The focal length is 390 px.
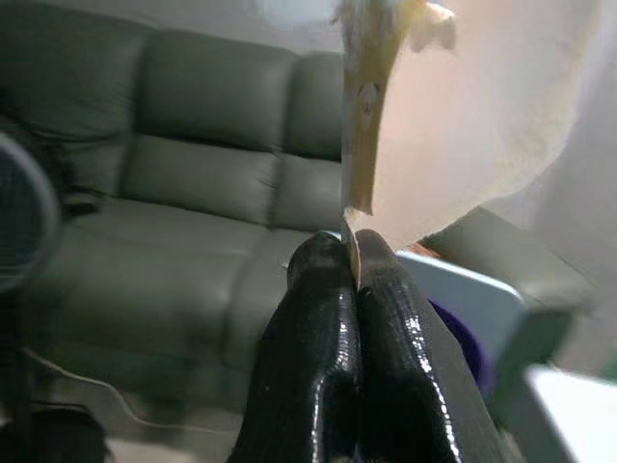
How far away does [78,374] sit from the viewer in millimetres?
955

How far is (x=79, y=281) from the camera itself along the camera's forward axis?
2.860 feet

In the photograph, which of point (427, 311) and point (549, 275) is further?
point (549, 275)

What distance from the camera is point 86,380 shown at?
96.5 cm

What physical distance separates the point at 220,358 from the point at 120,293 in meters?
0.263

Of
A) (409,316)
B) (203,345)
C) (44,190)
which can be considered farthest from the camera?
(203,345)

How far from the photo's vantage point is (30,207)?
50.8 cm

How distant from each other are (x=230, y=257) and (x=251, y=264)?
0.212 ft

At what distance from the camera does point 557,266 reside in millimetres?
918

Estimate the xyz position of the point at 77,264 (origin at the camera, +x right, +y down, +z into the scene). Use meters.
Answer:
(-0.521, 0.090, 0.890)

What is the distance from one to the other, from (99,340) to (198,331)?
23.3 centimetres

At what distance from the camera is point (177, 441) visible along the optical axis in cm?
96.9

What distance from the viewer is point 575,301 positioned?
839 mm

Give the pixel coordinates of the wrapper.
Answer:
(463,107)

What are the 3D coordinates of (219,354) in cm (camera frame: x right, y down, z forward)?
(-19.5, 28.7, 87.2)

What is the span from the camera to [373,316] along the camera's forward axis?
6.4 cm

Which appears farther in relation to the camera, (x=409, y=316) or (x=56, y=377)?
(x=56, y=377)

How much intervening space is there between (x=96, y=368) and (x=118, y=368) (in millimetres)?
56
